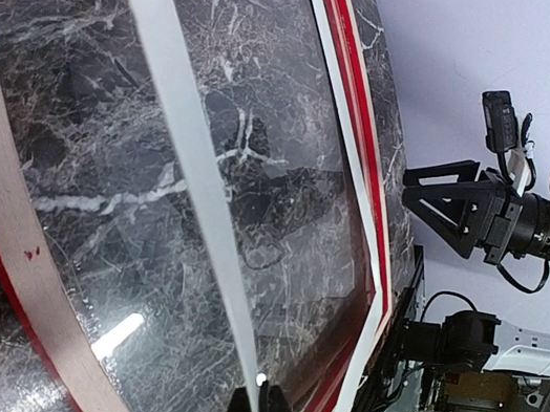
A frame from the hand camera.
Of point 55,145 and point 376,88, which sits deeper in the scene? Point 376,88.
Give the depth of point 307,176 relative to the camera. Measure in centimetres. The camera is 26.6cm from point 307,176.
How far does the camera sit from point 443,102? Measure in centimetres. Looks like 54.1cm.
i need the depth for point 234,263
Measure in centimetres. About 19.8cm.
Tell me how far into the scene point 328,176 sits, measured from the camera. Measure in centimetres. Roughly 29.6cm from the viewpoint.
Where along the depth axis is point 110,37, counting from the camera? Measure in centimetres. Somewhere near 12.8cm.
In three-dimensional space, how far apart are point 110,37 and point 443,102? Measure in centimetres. It's about 55.0cm.
